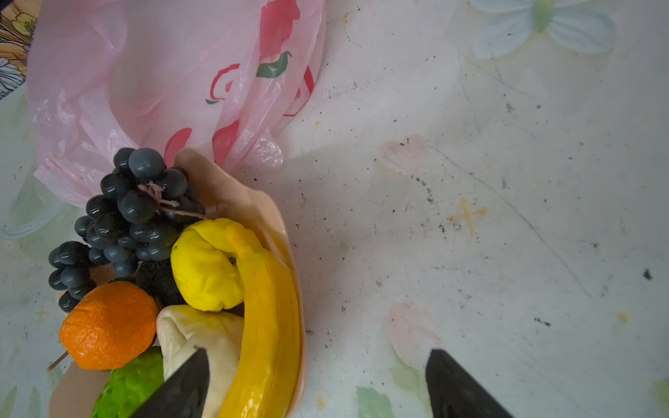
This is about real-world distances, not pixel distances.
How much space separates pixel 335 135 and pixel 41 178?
312 mm

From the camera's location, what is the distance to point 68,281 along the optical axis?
0.205 m

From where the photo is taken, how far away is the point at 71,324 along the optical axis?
0.155m

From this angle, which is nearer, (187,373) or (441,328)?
(187,373)

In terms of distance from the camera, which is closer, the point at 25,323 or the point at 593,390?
the point at 593,390

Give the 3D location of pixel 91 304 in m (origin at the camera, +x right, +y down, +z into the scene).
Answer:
(-0.155, 0.057, 0.160)

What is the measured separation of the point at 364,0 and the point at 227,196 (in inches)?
8.76

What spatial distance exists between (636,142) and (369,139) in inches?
6.64

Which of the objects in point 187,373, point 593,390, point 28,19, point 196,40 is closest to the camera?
point 187,373

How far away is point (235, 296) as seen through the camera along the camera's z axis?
7.08 inches

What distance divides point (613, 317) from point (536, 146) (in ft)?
0.350

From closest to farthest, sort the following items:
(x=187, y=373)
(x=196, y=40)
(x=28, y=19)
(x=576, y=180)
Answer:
(x=187, y=373) → (x=576, y=180) → (x=196, y=40) → (x=28, y=19)

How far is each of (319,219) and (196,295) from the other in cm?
11.1

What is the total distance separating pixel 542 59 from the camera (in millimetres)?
205

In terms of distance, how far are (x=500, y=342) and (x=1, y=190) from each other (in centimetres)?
76.8

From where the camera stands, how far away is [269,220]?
0.603 feet

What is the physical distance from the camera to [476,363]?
7.13 inches

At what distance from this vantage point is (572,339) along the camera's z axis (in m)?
0.169

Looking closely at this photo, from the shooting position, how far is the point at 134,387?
17.1 centimetres

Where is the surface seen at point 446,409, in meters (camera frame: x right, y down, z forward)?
(0.033, 0.056, 0.081)

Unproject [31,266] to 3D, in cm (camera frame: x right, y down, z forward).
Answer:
(-45.6, 7.9, 37.0)

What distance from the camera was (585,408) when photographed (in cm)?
16.1

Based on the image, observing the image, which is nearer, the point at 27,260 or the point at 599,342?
the point at 599,342
